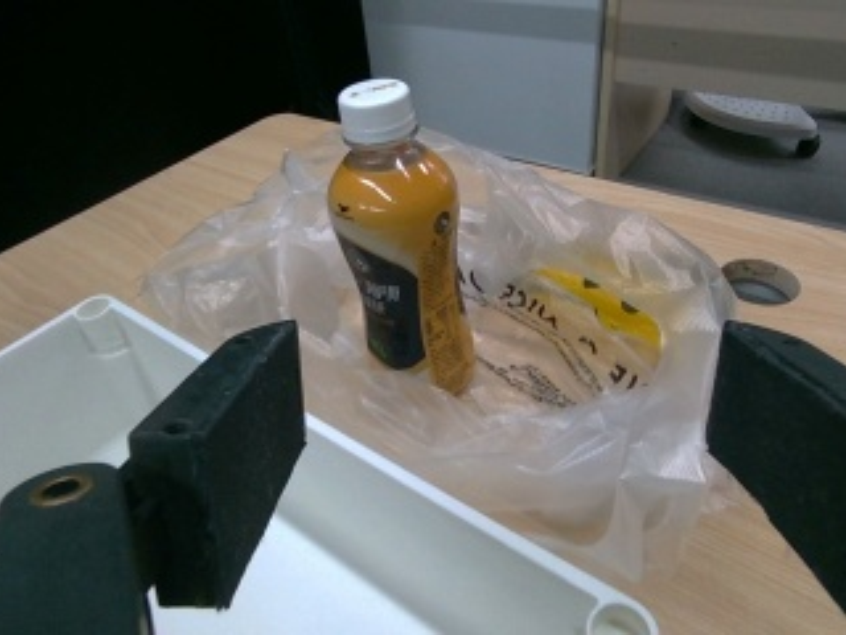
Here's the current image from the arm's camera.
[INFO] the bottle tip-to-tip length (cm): 13.9
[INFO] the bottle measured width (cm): 5.1
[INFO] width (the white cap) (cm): 2.7
